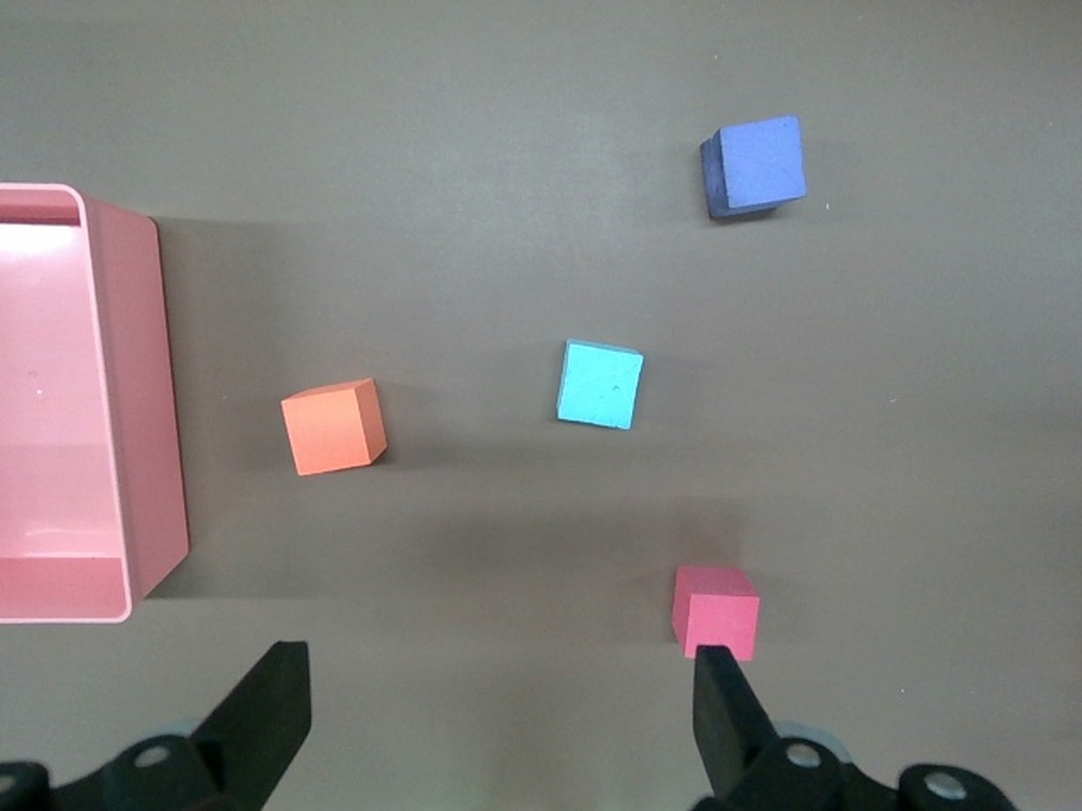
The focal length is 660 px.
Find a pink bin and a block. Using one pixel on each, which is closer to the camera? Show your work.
Pink bin: at (92, 485), depth ≈ 58.1 cm
Block: at (332, 421), depth ≈ 51.1 cm
Depths: 51.1 < 58.1
Closer: block
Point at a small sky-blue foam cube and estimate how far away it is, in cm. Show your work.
Location: (599, 387)
Edge pixels: (593, 423), (606, 344)
Size in the image = √((606 - 593)² + (423 - 344)²) = 80 px
Physical size ≈ 6.2 cm
Depth = focal length × physical size / size in the image = 660 × 6.2 / 80 = 51.1 cm
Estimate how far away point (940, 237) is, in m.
0.547
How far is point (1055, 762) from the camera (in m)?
0.641
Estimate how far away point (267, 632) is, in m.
0.611
